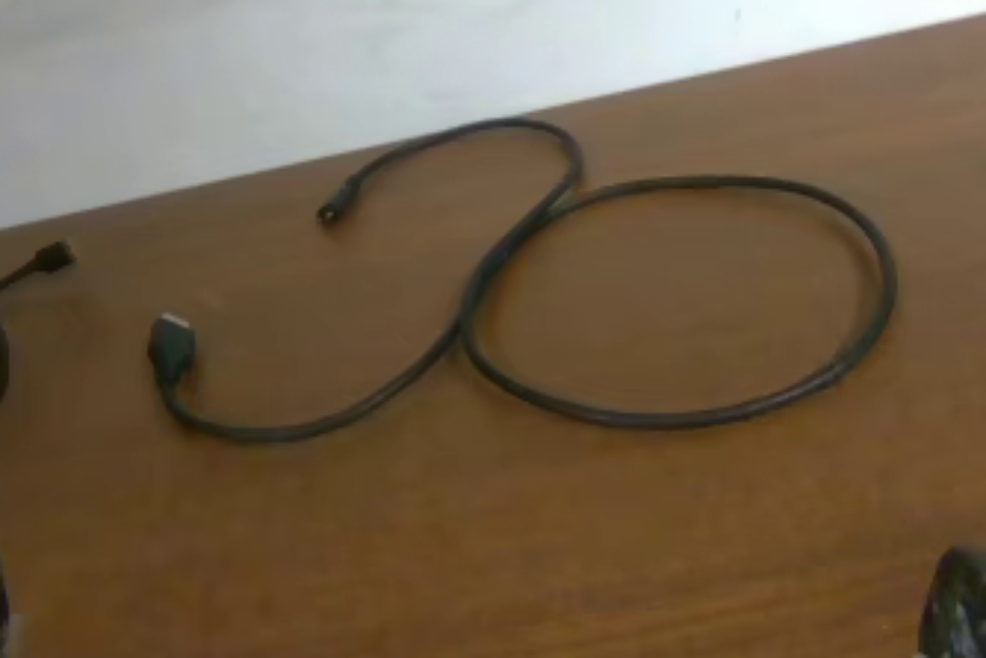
Quick one: fingertip distance to the small plug near [169, 346]?
(1) 23 in (2) 15 in (3) 7 in (4) 10 in
2
